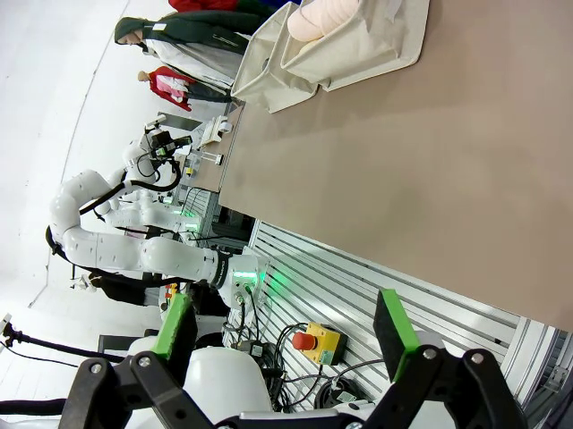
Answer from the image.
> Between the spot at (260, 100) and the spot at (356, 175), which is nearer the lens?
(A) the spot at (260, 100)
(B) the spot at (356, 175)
B
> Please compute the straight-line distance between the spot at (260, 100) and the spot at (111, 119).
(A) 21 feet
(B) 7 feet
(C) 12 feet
C
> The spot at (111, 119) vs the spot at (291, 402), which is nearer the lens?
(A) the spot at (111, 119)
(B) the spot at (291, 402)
B
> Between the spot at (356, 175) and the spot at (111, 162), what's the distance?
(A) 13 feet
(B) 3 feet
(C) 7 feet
A
